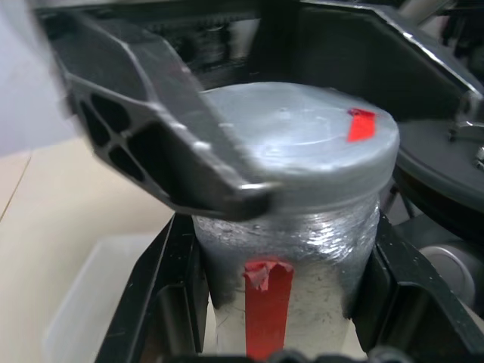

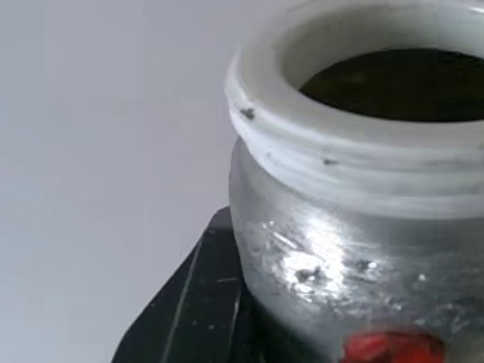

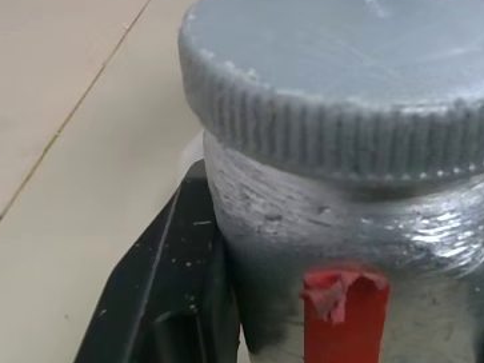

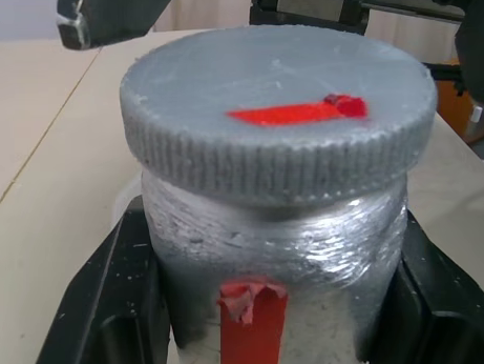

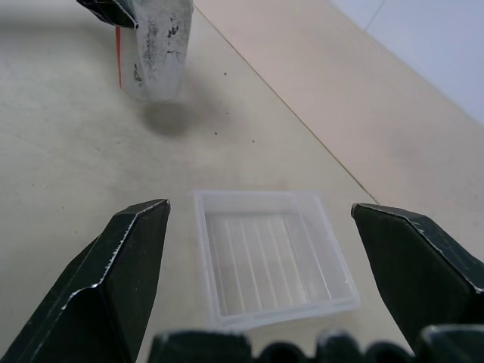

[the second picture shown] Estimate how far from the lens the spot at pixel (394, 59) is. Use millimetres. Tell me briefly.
Around 69 mm.
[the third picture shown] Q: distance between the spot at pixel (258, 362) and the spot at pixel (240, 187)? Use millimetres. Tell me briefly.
Estimated: 33 mm.
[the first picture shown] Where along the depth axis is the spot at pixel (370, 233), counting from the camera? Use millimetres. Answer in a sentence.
I'd estimate 61 mm.
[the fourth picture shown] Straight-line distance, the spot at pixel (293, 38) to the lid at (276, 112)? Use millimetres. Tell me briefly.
Best guess: 27 mm.
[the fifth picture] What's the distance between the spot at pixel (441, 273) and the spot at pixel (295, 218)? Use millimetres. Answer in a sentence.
It comes to 206 mm.
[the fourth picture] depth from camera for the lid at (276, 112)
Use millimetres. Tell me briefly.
Close to 55 mm.
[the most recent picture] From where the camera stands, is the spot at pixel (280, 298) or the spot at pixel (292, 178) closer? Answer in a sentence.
The spot at pixel (280, 298) is closer to the camera.
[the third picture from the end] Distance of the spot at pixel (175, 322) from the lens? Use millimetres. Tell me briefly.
Around 61 mm.
